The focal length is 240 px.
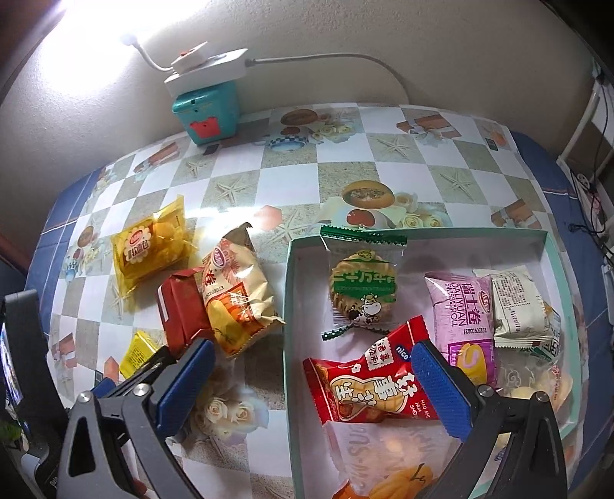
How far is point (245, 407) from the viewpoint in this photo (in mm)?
160

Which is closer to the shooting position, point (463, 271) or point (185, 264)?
point (463, 271)

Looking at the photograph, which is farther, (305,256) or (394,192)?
(394,192)

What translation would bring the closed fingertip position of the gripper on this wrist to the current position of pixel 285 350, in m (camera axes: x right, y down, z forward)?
(-0.018, 0.016, 0.018)

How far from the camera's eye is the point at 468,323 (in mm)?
135

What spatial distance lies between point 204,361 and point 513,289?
224mm

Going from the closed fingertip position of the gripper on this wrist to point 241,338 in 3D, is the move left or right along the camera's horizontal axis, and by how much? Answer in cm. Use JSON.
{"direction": "left", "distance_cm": 4.8}

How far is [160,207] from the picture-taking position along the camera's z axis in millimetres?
251

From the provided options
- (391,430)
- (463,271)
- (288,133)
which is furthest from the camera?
(288,133)

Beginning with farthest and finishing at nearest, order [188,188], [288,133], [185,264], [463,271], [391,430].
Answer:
[288,133], [188,188], [185,264], [463,271], [391,430]

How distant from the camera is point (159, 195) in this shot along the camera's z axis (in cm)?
26.1

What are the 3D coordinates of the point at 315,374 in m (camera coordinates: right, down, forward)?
(0.003, 0.076, 0.160)

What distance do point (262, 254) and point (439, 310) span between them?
0.156 m

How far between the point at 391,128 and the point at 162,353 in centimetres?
36.7

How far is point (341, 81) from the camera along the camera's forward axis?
0.888 feet

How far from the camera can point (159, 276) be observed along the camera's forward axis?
0.692ft

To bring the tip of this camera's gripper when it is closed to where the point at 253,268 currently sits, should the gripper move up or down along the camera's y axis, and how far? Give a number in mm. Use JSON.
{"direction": "up", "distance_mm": 38}

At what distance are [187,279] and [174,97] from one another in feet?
0.885

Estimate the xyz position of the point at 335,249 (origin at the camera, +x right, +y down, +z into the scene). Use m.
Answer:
(0.017, -0.015, 0.170)

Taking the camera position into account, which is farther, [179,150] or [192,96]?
[179,150]

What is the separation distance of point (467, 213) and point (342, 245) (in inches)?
6.31

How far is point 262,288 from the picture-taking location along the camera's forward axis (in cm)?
16.1

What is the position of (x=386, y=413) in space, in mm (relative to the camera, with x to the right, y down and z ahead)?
(47, 90, 124)

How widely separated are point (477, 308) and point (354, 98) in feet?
1.133

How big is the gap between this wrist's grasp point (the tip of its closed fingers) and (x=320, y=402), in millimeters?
61

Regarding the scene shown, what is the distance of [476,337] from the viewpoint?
12.8 cm

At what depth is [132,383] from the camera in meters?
0.100
